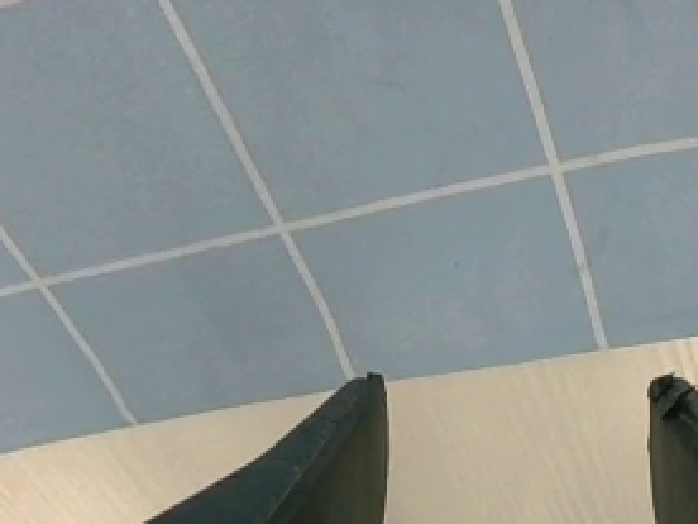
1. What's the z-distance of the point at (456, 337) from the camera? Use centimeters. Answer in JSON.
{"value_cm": 30.9}
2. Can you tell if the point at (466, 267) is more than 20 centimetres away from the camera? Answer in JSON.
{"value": true}
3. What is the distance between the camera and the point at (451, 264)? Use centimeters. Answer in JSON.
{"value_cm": 29.3}
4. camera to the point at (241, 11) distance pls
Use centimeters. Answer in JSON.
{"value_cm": 25.8}
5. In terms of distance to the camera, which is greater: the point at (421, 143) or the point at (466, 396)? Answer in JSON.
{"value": "point at (466, 396)"}
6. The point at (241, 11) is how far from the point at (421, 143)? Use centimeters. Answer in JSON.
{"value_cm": 5.7}
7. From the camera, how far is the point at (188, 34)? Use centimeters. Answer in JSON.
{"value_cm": 26.4}
